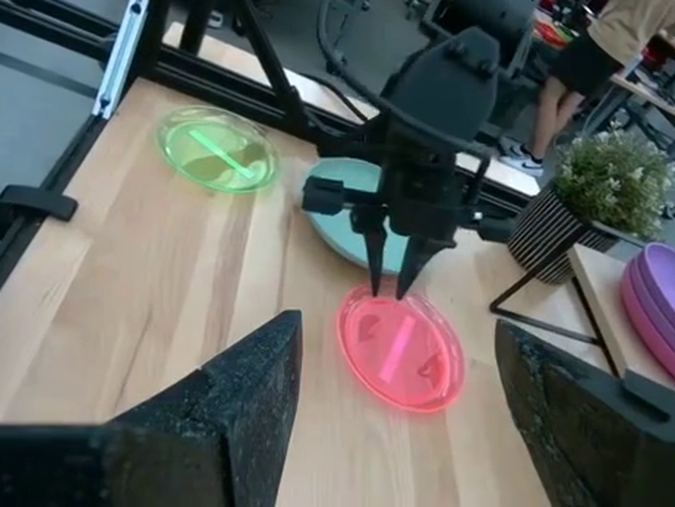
Suppose the fingers open to 0.1 m. Is the pink plate seen at [400, 346] too wide to slip between them? -> yes
How far should the pink plate seen at [400, 346] move left/right, up/down and forward/back, in the camera's frame, to reach where the teal plate seen at [352, 170] is? (Unit: m) -> left: 0.052 m, up: 0.214 m and forward: 0.145 m
